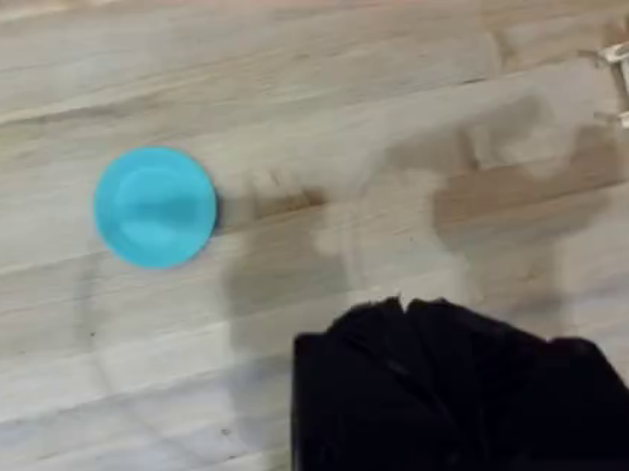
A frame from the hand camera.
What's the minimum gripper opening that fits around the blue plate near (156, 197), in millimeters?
114

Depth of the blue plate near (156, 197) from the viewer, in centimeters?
51.9

